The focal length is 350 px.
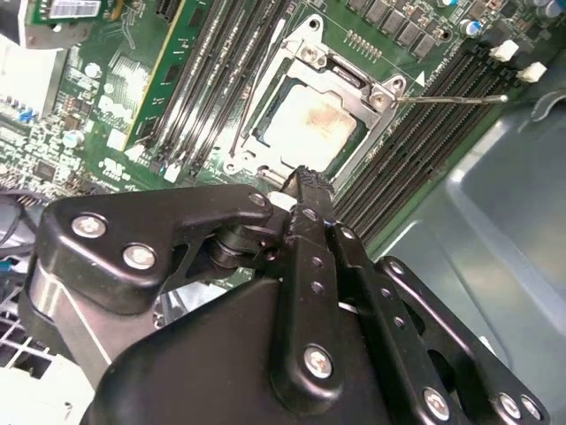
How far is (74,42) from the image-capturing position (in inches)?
6.23

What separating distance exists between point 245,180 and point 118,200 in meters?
0.15

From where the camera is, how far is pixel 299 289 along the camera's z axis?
0.258 feet

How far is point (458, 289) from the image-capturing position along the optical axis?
17.5 centimetres

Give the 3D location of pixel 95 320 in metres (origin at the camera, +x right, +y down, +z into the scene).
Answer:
(-0.034, 0.020, 0.064)

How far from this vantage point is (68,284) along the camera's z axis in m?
0.07

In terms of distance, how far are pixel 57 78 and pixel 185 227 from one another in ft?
0.55

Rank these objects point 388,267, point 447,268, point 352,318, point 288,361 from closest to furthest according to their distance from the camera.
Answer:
point 288,361
point 352,318
point 388,267
point 447,268

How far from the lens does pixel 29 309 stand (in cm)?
7.3

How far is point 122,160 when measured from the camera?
22.2 cm

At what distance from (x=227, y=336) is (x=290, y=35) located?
163mm

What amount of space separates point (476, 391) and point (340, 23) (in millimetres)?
171

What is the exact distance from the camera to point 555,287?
13.5 cm

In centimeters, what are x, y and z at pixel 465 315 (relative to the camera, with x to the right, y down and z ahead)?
(8.7, 4.9, 16.4)

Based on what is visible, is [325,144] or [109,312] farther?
[325,144]

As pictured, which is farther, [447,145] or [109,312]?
[447,145]

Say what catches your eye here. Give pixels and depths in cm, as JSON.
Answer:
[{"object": "thin lever", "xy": [451, 99], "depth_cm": 19.4}]

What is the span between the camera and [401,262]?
12.6 centimetres
